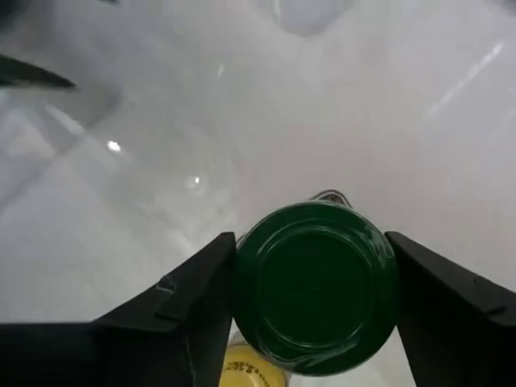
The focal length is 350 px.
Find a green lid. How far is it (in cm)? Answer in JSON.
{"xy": [314, 296], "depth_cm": 8.7}
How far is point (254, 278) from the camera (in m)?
0.088
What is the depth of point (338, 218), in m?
0.089
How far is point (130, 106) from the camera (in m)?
0.332
